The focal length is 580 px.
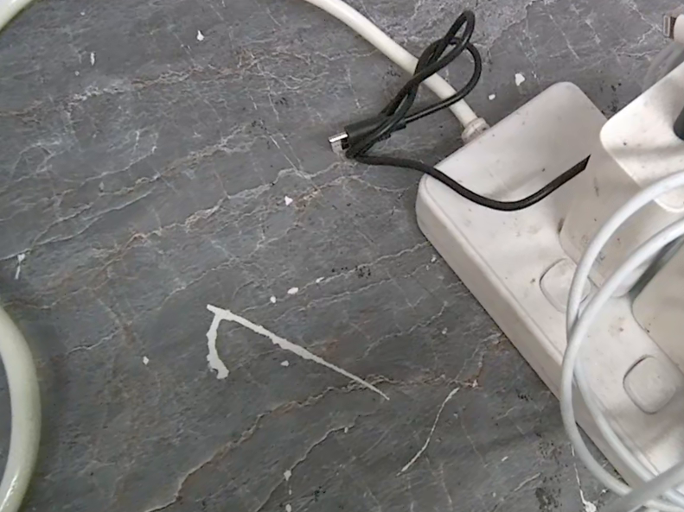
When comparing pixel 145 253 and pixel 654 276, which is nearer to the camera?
pixel 654 276

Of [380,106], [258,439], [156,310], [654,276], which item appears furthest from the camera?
[380,106]

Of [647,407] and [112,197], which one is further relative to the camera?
[112,197]

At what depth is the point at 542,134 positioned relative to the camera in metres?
0.209

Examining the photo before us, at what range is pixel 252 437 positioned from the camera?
8.21 inches

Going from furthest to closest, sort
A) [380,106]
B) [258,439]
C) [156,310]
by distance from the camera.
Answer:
[380,106] > [156,310] > [258,439]

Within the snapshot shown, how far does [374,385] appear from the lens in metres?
0.210

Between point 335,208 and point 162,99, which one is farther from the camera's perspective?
point 162,99

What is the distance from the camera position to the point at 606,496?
18.7 centimetres

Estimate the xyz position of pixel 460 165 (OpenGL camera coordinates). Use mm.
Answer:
(43, 31, -207)

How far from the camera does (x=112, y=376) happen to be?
221mm

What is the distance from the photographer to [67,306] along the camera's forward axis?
0.761 ft

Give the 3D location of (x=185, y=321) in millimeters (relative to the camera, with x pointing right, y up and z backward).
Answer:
(-50, -22, -226)

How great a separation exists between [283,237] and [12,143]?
0.100 m

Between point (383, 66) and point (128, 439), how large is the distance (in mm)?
164

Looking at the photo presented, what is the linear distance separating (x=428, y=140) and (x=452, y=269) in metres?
0.055

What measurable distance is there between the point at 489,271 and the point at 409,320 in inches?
1.55

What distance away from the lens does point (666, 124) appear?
14.0cm

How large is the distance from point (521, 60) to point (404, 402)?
153 millimetres

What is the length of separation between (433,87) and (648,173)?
13.1 cm

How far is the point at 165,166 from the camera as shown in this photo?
24.9 cm

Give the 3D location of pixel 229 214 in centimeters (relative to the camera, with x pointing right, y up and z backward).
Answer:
(-3.8, 1.4, -24.0)

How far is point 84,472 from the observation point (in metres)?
0.211
